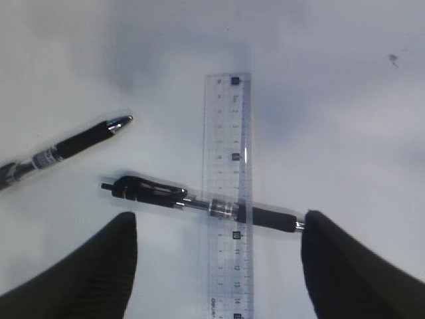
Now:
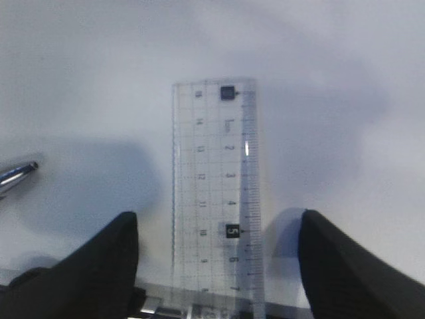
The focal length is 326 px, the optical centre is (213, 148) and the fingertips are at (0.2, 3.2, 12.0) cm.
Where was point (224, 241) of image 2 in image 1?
[231, 162]
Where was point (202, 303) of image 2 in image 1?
[218, 197]
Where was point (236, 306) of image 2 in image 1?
[237, 200]
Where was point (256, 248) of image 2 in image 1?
[248, 166]
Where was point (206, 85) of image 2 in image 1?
[224, 76]
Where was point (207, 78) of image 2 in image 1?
[224, 72]
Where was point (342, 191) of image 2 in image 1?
[294, 138]
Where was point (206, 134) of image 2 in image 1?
[222, 103]
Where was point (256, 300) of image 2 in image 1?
[247, 195]
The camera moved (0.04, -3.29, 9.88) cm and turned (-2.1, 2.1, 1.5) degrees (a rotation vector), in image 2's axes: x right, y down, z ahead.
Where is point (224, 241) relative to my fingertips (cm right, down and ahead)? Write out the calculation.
Match in image 1: (231, 162)
Lens distortion: small
Corrected for the turn = (231, 162) rotated by (2.1, -2.1, -1.5) degrees = (219, 150)
Parallax in y = 150 - 241 = -91 px
Pixels from centre = 150 - 148 = 2 px
Depth = (focal length · move down - pixels from centre · move ahead) / parallax = (326 · (-3.29) - 2 · 9.88) / (-91) = (-1072.54 - 19.76) / (-91) = -1092.3 / (-91) = 12.0 cm
Right of the camera = (x - centre x) · depth / focal length = (224 - 213) · 12.0 / 326 = 0.4 cm
Down from the camera = (y - centre y) · depth / focal length = (241 - 148) · 12.0 / 326 = 3.4 cm
Offset = (right, down, depth) - fingertips = (0.4, 3.4, 12.0) - (0.2, 3.2, 12.0) = (0.2, 0.2, 0.0) cm
Between the fingers? yes
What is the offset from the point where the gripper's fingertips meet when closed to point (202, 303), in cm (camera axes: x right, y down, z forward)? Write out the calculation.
Match in image 1: (218, 197)
Lens distortion: small
Corrected for the turn = (218, 197) rotated by (2.1, -2.1, -1.5) degrees = (207, 185)
Parallax in y = 185 - 303 = -118 px
Pixels from centre = 185 - 148 = 37 px
Depth = (focal length · move down - pixels from centre · move ahead) / parallax = (326 · (-3.29) - 37 · 9.88) / (-118) = (-1072.54 - 365.56) / (-118) = -1438.1 / (-118) = 12.2 cm
Right of the camera = (x - centre x) · depth / focal length = (202 - 213) · 12.2 / 326 = -0.4 cm
Down from the camera = (y - centre y) · depth / focal length = (303 - 148) · 12.2 / 326 = 5.8 cm
Offset = (right, down, depth) - fingertips = (-0.4, 5.8, 12.2) - (0.2, 3.2, 12.0) = (-0.6, 2.6, 0.2) cm
Between the fingers? no
